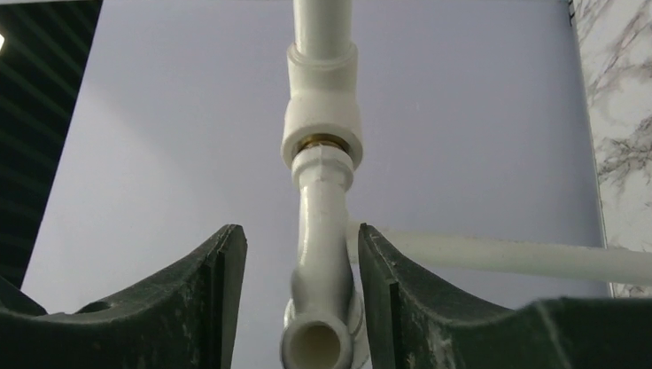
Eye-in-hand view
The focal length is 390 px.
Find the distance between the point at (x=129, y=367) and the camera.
about 6.0cm
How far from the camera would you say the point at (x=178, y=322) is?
about 8.0cm
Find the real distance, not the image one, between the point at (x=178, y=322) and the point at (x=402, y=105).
about 65.6cm
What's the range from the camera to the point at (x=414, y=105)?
about 68.9cm
